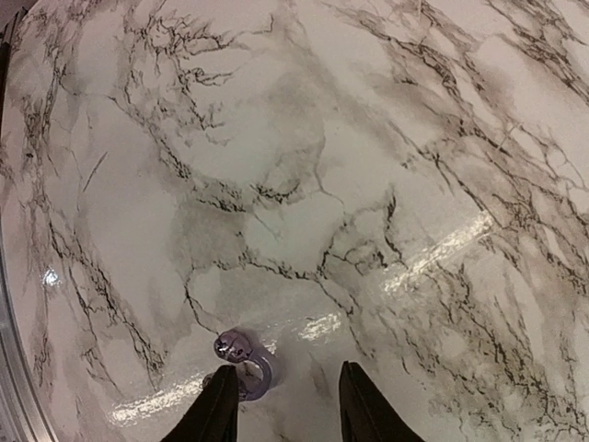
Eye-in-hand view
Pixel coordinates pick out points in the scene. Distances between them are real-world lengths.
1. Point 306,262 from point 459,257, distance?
0.06 m
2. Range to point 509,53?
0.13 m
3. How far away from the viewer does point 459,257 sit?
0.11 m
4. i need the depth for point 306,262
0.13 m
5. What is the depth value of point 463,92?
0.13 m
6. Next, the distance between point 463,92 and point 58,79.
0.30 m
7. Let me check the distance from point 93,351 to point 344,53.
0.21 m
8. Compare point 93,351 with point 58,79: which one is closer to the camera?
Point 93,351
